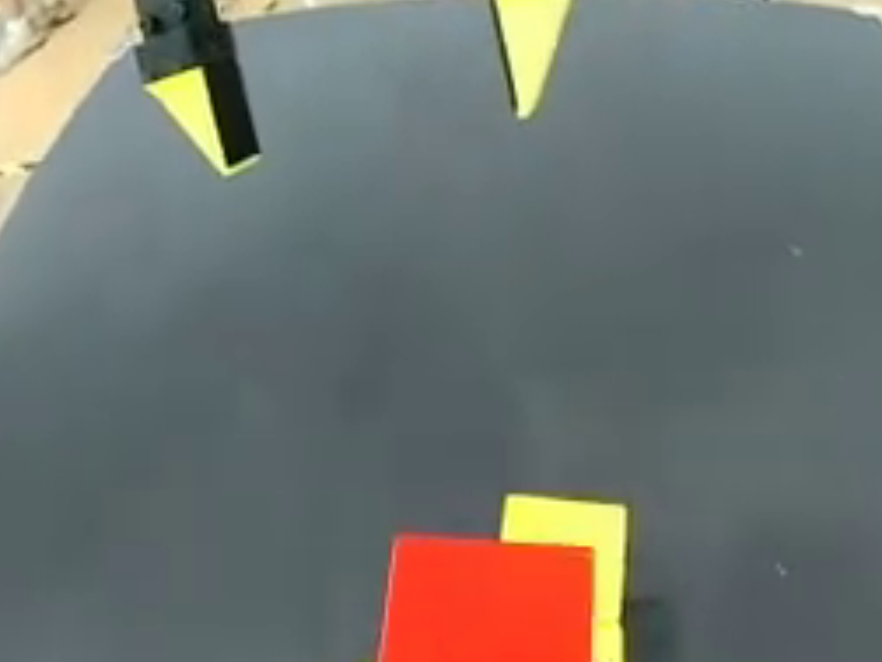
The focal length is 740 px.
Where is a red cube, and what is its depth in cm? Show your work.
Location: (491, 618)
Edges: (384, 641), (590, 650)
Size in the image = sqrt((590 - 384)^2 + (650 - 641)^2) = 206 px
Real size ≈ 3.0 cm
Depth = focal length * real size / size in the image = 740 * 3.0 / 206 = 10.8 cm
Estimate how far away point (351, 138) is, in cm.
42.6
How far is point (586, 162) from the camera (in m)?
0.40
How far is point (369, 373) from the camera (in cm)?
32.2
